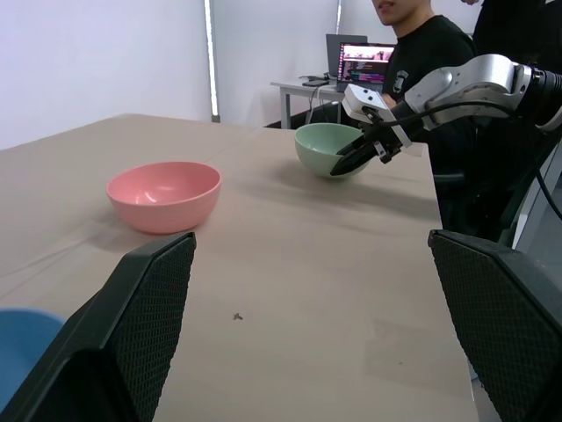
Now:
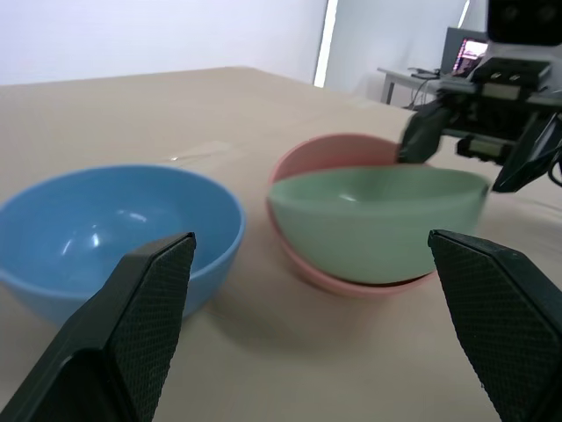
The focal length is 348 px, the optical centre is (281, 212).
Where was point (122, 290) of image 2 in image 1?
on the gripper
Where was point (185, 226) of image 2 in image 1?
hidden
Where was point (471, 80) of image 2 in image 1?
moved
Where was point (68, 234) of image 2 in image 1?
out of view
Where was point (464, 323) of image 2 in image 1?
on the gripper
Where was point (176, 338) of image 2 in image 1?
on the gripper
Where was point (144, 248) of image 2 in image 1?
on the gripper
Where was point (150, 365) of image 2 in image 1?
on the gripper
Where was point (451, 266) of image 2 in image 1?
on the gripper
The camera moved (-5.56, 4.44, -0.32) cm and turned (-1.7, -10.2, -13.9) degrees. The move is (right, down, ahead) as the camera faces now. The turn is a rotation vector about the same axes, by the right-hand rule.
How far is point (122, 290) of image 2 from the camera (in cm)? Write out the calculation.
Match in image 1: it moves with the camera, so can't triangulate
Depth: about 6.6 cm
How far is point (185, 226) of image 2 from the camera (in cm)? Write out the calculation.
Match in image 1: hidden, so can't triangulate
Depth: about 26.1 cm
